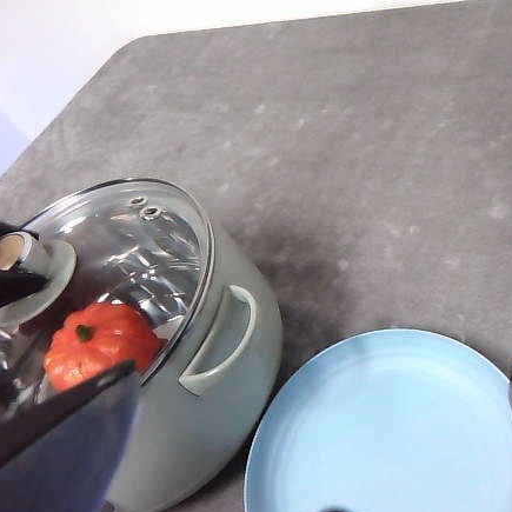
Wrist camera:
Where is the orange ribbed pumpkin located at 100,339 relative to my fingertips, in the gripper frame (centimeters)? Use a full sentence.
The TCP reaches the orange ribbed pumpkin located at 100,339 after a tool-frame translation of 16.6 cm left, 11.6 cm down and 23.3 cm forward.
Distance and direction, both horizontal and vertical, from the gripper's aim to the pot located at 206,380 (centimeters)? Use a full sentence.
In the wrist camera view, aligning the jaws with the pot located at 206,380 takes a move of 7.3 cm left and 10.6 cm down.
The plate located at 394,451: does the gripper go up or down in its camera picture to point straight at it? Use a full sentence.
To line up on the plate located at 394,451, the camera view shows the gripper should go down.
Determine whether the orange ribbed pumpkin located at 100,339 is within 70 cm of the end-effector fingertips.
Yep.
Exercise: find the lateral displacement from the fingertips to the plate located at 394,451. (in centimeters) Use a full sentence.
The lateral shift required before the jaws line up with the plate located at 394,451 is 4.8 cm right.
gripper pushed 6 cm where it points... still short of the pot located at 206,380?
Yep.
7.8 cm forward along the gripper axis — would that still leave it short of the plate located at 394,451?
Yep.
